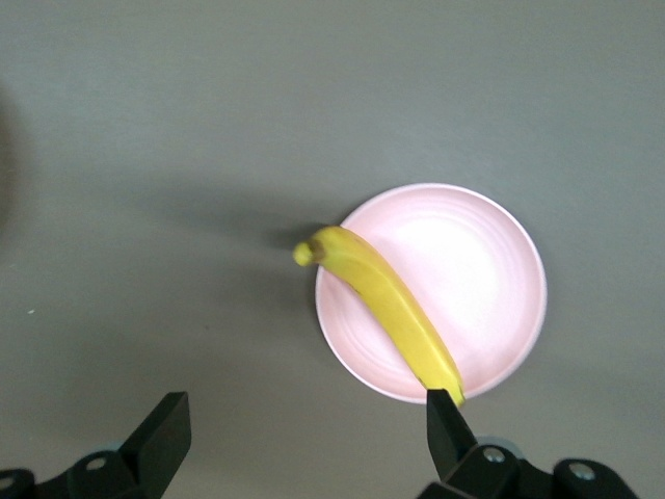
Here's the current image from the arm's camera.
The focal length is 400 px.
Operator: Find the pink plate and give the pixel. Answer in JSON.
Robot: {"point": [477, 260]}
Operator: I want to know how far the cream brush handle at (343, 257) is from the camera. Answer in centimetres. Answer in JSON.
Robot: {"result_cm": null}
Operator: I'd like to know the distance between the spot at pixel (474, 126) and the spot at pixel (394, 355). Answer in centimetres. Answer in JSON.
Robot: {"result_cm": 21.6}
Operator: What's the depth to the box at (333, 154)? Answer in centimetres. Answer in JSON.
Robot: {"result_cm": null}
